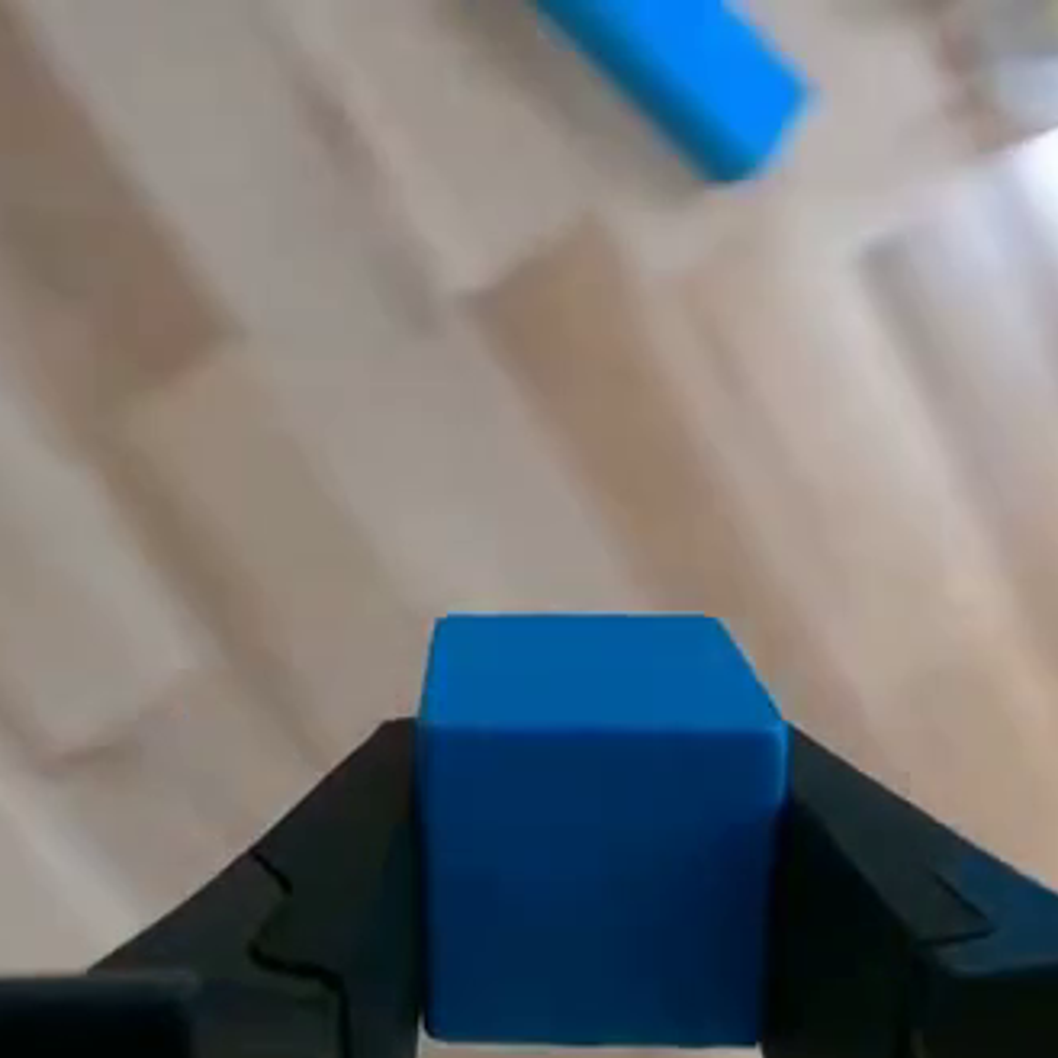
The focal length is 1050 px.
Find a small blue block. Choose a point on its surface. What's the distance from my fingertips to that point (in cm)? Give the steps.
Where the fingertips would meet: at (569, 759), depth ≈ 10.9 cm
Small blue block: at (599, 725), depth ≈ 8.1 cm
Ahead = object depth − fingertip depth = 8.1 − 10.9 = -2.8 cm
Right of the fingertips ≈ 0.0 cm
Down from the fingertips ≈ -0.7 cm
Straight-line distance = √(ahead² + right² + down²) = √((-2.8)² + 0.0² + (-0.7)²) = 2.9 cm
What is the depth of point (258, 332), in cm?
21.6
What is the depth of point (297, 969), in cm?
6.1
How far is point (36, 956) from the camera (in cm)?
21.7
